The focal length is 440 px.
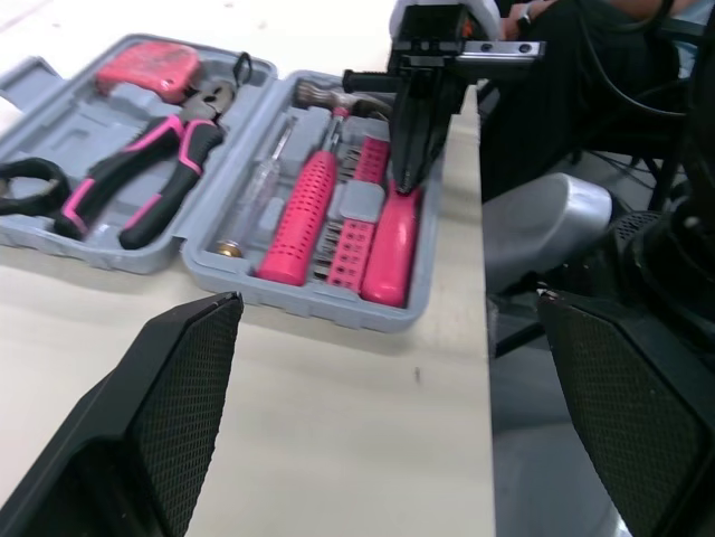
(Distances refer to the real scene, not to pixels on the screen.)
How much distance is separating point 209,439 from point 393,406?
4.86 inches

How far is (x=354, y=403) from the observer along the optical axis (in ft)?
0.633

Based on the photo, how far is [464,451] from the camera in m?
0.186

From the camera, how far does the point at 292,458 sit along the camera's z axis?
176 mm

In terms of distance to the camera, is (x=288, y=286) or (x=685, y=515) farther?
(x=288, y=286)

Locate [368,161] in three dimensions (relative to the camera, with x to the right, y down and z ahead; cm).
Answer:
(0.7, -6.8, 27.1)

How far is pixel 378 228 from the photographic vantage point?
0.236 meters

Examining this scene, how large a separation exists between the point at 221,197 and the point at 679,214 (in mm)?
264

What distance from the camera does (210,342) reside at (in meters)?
0.081

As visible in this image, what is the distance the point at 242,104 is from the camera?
0.977 feet

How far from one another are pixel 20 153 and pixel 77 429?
260 millimetres

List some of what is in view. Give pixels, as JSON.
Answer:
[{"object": "clear-shafted screwdriver", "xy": [269, 180]}]

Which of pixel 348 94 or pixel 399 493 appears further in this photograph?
pixel 348 94

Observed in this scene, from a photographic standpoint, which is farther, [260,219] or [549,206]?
[549,206]

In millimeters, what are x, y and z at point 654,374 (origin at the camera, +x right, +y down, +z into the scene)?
(43, 15, 63)

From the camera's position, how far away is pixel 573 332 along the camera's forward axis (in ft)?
0.282

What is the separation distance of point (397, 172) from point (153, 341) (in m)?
0.196

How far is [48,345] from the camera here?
19.3 centimetres
